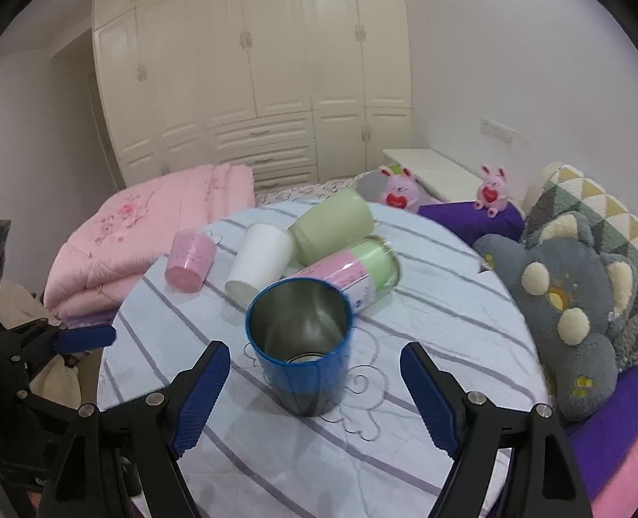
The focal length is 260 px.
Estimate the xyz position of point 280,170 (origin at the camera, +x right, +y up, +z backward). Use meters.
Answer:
(-0.293, 0.682, -1.937)

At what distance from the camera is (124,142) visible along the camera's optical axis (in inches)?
59.71

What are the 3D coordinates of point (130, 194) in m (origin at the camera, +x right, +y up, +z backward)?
(-1.039, 0.381, -1.169)

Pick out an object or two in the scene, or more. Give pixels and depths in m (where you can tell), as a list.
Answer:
- striped round table (404, 476): 0.144 m
- pink-and-green cup (357, 270): 0.256 m
- blue metal-lined cup (302, 348)

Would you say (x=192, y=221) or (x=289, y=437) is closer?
(x=289, y=437)

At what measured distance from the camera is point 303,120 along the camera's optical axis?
174.6 cm

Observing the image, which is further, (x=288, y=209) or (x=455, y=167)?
(x=455, y=167)

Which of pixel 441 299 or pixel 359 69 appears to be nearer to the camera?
pixel 441 299

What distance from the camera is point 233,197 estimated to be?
114.2 cm

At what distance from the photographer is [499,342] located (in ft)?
0.755

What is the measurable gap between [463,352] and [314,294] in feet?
0.580

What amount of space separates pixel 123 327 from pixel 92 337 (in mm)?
177

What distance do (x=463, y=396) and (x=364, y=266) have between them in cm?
19.2

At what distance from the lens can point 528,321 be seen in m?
0.542

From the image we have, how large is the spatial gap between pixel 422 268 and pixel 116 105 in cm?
228.7

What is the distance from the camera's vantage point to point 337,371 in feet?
0.507

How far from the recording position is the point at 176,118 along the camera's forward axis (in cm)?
153.5

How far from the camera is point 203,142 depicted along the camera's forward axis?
169.5cm
